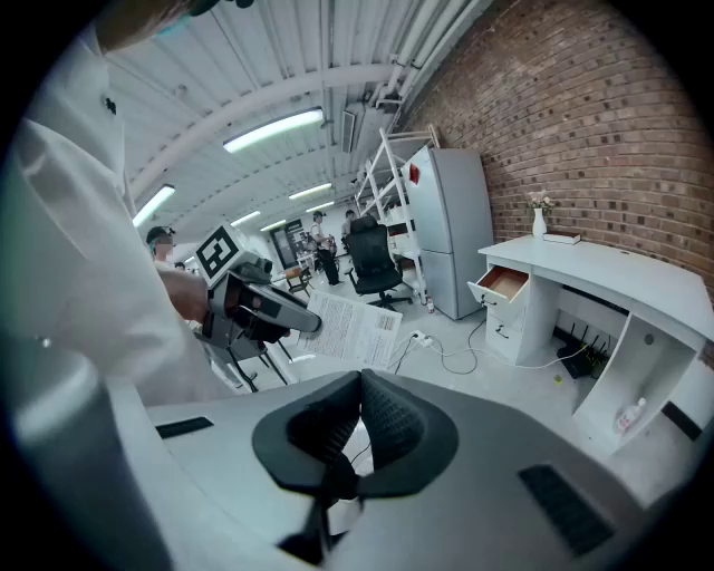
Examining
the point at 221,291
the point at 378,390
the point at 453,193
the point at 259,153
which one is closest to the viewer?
the point at 378,390

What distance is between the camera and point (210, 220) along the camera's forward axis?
3658 mm

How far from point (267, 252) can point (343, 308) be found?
550.2 cm

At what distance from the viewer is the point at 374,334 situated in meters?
0.21

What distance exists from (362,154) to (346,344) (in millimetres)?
4393

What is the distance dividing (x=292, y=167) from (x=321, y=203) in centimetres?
146.1

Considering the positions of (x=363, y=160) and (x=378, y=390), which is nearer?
(x=378, y=390)

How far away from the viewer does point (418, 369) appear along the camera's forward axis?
4.098 feet

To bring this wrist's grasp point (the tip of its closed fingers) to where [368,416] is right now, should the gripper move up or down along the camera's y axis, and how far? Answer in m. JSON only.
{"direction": "down", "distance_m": 0.031}

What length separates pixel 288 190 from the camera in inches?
172.01

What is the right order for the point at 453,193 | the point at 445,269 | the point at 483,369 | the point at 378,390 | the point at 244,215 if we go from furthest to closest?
the point at 244,215
the point at 445,269
the point at 453,193
the point at 483,369
the point at 378,390

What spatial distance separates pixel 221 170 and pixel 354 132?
244.1cm

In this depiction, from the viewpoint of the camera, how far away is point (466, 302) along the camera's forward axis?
60.13 inches

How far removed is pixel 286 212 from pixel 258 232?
3.547 ft

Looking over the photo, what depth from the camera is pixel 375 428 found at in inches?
3.30

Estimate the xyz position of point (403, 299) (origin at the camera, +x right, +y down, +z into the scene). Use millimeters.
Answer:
(631, 174, 2250)

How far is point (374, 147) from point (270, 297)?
13.856 ft

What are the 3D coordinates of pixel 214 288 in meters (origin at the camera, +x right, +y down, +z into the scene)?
(-0.174, 0.002, 0.170)

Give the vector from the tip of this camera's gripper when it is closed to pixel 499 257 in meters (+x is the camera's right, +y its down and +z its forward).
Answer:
(0.832, -0.226, 0.695)

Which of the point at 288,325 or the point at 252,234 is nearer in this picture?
the point at 288,325

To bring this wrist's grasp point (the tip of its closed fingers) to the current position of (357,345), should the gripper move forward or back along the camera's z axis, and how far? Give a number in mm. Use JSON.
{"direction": "forward", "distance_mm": 103}

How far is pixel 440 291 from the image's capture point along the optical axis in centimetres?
169.6

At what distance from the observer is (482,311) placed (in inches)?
61.18

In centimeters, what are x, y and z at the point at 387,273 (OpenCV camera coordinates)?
(39.0, -16.5, 211.6)

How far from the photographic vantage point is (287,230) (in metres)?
4.71

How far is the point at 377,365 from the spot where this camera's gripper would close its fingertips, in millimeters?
119

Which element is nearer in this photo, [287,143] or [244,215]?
[287,143]
